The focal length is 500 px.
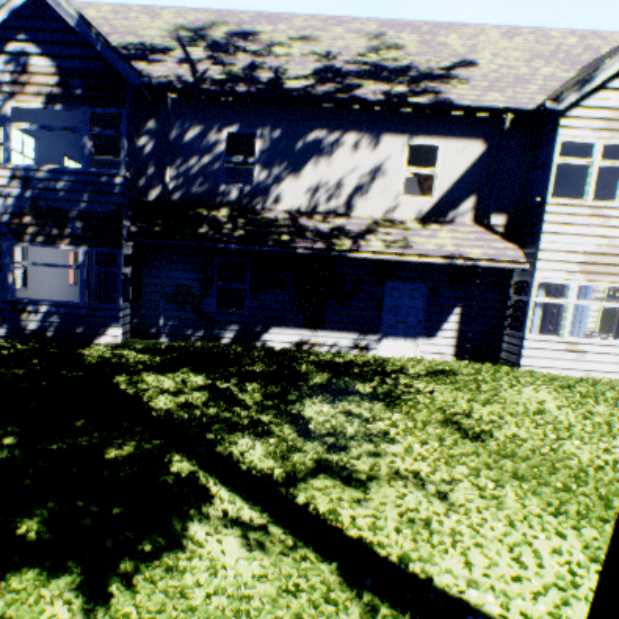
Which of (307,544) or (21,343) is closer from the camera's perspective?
(307,544)

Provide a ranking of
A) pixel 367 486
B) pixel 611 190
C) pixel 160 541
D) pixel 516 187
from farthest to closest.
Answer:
1. pixel 611 190
2. pixel 516 187
3. pixel 367 486
4. pixel 160 541

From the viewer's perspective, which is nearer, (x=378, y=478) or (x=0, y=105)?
(x=378, y=478)

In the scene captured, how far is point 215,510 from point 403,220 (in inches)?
423

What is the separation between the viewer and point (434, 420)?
981 cm

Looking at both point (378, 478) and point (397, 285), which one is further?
point (397, 285)

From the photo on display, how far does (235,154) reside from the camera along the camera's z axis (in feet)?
77.2

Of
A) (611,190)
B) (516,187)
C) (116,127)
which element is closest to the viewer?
(516,187)

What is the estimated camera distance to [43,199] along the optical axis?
41.6 feet

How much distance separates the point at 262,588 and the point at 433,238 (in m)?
11.1

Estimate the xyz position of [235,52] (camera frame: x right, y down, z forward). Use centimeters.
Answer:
(-237, -780, 1589)

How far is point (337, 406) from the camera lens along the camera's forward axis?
32.5 ft

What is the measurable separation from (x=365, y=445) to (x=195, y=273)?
8.11 meters

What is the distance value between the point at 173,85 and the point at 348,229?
615 cm

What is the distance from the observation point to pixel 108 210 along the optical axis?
42.3 ft

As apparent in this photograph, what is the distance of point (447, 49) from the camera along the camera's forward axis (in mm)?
17608

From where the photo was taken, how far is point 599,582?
4252mm

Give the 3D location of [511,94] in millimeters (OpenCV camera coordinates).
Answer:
(5401, -5826, 15294)

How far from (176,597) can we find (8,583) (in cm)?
163

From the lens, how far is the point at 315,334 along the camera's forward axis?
14.9m

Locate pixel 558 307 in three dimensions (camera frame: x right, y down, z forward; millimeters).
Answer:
(6629, 40, 14775)

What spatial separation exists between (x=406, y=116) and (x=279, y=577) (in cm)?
1281

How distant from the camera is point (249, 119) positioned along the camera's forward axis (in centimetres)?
1421
